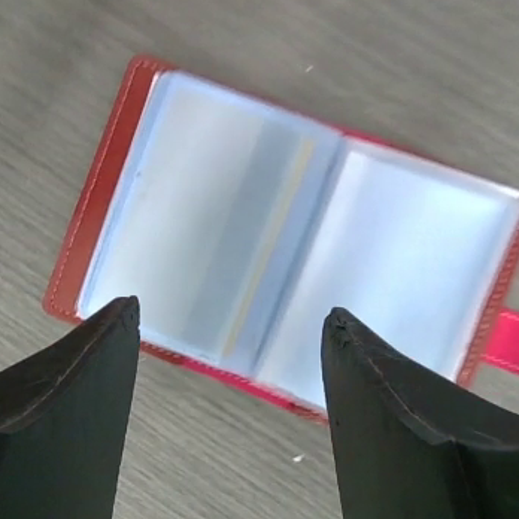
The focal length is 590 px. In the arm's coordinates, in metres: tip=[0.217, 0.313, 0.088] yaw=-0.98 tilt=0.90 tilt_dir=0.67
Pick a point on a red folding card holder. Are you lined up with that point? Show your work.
Red folding card holder: at (246, 215)
Where the gripper would land, going straight down: (247, 303)
Gap right in the image ≈ 0.000 m
Gap up in the image ≈ 0.032 m
Image right, in the arm's axes = (cos(yaw), sin(yaw)) = (cos(-0.98), sin(-0.98)) = (0.557, -0.830)
Image up, in the arm's axes = (-sin(yaw), cos(yaw)) = (0.830, 0.557)
Move = gap right × image right + gap up × image up = 0.000 × (0.557, -0.830) + 0.032 × (0.830, 0.557) = (0.027, 0.018) m
Goal = tip + move = (0.217, 0.313) + (0.027, 0.018) = (0.244, 0.331) m
Length of the move = √(0.027² + 0.018²) = 0.032 m
Lined up (within 0.02 m)? 0.032 ≥ 0.02, so no
